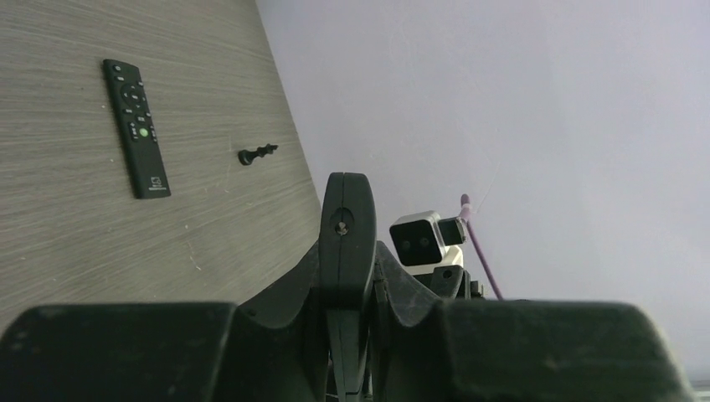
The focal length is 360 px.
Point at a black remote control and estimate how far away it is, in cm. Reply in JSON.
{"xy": [124, 83], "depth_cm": 38.5}
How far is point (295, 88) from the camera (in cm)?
76.9
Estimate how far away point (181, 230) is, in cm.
42.3
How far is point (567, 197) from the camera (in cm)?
67.9
